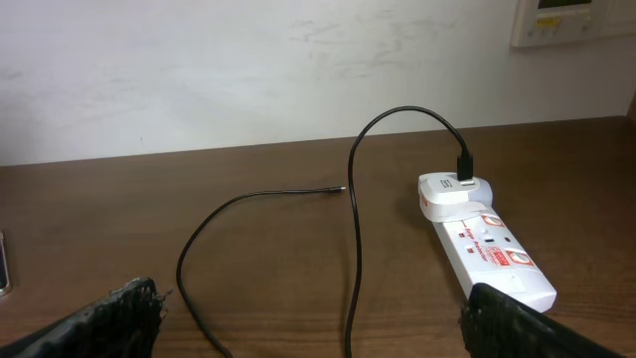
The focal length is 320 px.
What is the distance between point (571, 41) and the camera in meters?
0.52

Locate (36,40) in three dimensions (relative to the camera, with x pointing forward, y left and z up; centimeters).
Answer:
(53.5, 46.7, 23.0)

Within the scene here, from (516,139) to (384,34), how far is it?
0.29 m

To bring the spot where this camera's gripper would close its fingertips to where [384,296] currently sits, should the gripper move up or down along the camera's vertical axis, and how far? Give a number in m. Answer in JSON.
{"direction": "down", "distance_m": 0.075}

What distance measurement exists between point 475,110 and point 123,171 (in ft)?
2.15

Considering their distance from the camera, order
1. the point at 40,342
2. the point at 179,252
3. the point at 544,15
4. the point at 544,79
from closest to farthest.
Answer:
the point at 40,342 → the point at 179,252 → the point at 544,15 → the point at 544,79

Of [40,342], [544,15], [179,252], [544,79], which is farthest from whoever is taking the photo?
[544,79]

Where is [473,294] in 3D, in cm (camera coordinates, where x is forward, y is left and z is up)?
(9.2, -4.5, -3.4)

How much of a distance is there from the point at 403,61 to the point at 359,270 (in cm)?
38.3

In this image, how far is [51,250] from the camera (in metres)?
0.40

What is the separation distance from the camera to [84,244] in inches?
16.12

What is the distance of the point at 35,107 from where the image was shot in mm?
593

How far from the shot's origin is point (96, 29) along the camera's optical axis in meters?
0.53

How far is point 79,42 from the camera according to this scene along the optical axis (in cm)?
53.7

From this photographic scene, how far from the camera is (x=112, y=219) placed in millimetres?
452

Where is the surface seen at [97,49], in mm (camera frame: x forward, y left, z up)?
(542, 369, 218)

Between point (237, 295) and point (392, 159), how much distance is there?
0.33m

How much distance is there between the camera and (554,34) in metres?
0.52

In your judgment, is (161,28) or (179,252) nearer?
(179,252)

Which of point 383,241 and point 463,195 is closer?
point 463,195

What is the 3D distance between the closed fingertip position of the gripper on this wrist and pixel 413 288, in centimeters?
23.9

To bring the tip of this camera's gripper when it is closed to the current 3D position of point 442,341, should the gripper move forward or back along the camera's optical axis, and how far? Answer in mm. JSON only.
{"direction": "forward", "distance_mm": 162}

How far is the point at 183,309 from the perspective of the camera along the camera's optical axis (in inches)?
12.05

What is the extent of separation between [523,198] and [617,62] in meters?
0.36

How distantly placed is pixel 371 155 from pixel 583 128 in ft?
1.25

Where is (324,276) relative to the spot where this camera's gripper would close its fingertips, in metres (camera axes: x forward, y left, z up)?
(0.232, -0.010, -0.065)
